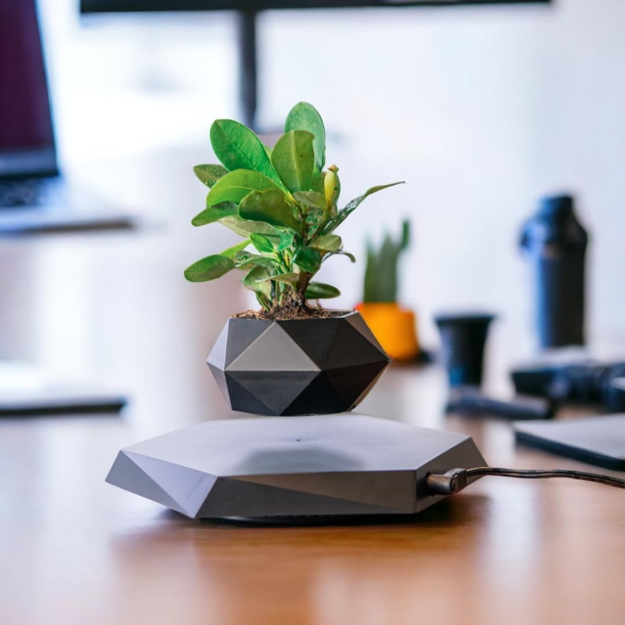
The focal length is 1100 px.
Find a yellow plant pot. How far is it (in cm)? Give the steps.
Location: (392, 328)
Endpoints: (368, 303), (416, 355)
Apparent size = √((416 − 368)² + (355 − 303)²) = 71 px
Physical size ≈ 7.0 cm
Depth = focal length × physical size ÷ apparent size = 1100 × 7.0 ÷ 71 = 108.5 cm
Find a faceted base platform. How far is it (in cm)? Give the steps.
Location: (294, 466)
Endpoints: (109, 473), (484, 463)
Apparent size = √((484 − 109)² + (473 − 463)²) = 375 px
Physical size ≈ 18.3 cm
Depth = focal length × physical size ÷ apparent size = 1100 × 18.3 ÷ 375 = 53.7 cm
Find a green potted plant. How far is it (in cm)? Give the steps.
Location: (284, 272)
Endpoints: (249, 129), (304, 412)
Apparent size = √((304 − 249)² + (412 − 129)²) = 288 px
Physical size ≈ 14.5 cm
Depth = focal length × physical size ÷ apparent size = 1100 × 14.5 ÷ 288 = 55.4 cm
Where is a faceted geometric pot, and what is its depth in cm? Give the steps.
Location: (296, 364)
Endpoints: (210, 367), (390, 360)
Apparent size = √((390 − 210)² + (367 − 360)²) = 180 px
Physical size ≈ 9.0 cm
Depth = focal length × physical size ÷ apparent size = 1100 × 9.0 ÷ 180 = 55.0 cm
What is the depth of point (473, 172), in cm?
144.7
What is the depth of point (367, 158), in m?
1.414
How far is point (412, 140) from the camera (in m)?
1.428
